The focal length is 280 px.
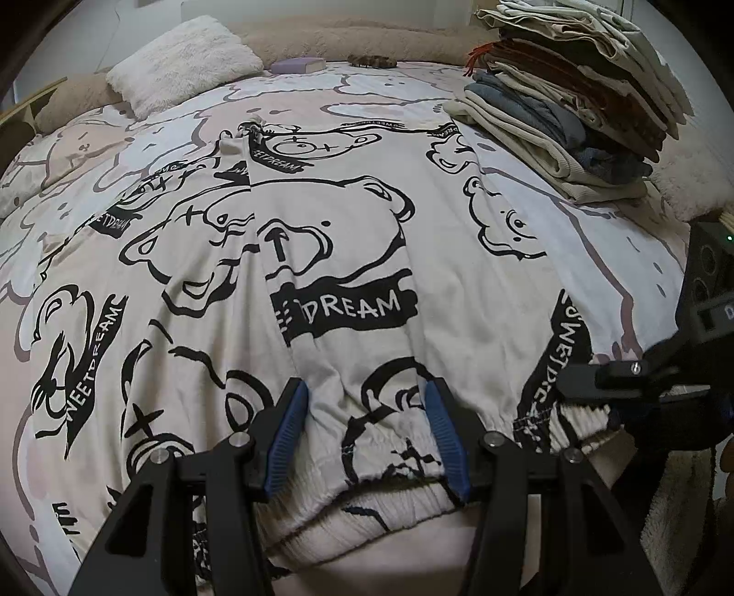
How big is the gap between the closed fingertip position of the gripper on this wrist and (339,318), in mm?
35

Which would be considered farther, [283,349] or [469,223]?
[469,223]

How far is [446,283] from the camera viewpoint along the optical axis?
14.9 centimetres

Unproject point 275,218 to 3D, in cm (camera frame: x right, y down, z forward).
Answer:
(-5.8, -6.2, 17.0)

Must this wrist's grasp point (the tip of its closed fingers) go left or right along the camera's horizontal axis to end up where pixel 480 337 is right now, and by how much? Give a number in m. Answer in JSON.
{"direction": "right", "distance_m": 0.058}

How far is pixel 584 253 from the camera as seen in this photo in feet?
0.58

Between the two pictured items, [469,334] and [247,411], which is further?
[469,334]

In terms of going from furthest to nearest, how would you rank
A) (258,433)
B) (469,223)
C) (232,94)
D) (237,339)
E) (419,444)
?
1. (232,94)
2. (469,223)
3. (237,339)
4. (419,444)
5. (258,433)

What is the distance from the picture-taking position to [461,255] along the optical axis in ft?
0.54

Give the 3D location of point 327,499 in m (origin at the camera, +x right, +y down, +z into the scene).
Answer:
(-0.013, 0.068, 0.087)

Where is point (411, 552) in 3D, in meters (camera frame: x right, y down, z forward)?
(0.019, 0.092, 0.079)

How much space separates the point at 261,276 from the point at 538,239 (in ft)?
0.65

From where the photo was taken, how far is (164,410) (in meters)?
0.10

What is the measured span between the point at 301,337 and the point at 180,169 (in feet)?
0.82

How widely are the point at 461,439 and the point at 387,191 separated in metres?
0.18

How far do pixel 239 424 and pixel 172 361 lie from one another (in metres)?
0.05

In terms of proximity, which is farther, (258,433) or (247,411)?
(247,411)

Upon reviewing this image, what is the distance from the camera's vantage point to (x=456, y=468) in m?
0.07

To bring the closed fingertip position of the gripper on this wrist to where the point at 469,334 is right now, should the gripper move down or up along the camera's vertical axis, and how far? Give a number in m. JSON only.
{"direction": "up", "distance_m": 0.025}

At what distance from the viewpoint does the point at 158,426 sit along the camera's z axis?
9.5cm

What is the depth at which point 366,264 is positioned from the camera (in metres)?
0.15

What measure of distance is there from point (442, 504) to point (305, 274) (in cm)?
12.5

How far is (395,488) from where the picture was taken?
3.64 inches

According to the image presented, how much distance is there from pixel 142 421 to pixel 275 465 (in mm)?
80

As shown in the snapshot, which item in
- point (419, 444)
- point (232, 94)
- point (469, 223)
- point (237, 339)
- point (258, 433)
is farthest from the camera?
point (232, 94)

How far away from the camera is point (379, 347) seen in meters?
0.12

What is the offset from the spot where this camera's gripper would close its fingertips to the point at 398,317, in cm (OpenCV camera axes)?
(1.7, -3.3, 0.3)
